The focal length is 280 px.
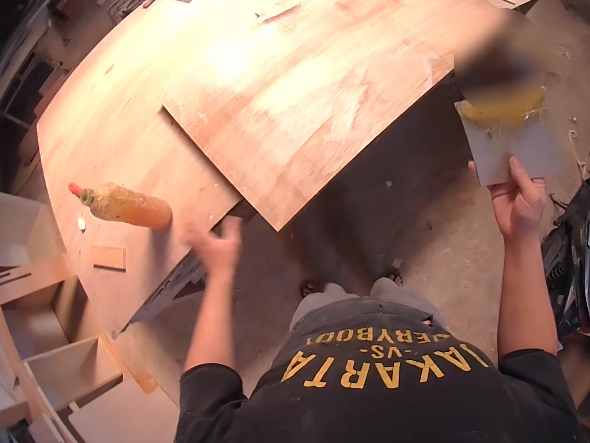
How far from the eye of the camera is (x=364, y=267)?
1441mm

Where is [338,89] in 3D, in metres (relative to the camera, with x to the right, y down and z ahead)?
(0.104, -0.349, 0.670)

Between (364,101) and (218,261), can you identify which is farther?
(364,101)

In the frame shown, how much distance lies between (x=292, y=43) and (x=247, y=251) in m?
1.060

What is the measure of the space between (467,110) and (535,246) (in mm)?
217

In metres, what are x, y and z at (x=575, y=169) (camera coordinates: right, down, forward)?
(2.094, -0.435, 1.270)

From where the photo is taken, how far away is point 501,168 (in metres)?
0.300

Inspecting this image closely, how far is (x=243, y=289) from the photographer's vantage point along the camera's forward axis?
1468mm

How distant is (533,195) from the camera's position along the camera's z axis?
257mm

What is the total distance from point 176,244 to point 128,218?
7.03 inches

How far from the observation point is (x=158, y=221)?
2.180 ft

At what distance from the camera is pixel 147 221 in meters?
0.636

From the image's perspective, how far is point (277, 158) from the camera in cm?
66.7

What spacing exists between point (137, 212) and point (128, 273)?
28.1cm

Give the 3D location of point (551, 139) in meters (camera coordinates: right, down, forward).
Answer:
(1.843, -0.641, 1.324)

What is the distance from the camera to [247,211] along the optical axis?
958 mm

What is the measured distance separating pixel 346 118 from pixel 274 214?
0.299 m

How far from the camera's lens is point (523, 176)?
27.2 centimetres

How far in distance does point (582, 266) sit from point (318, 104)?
3.855ft
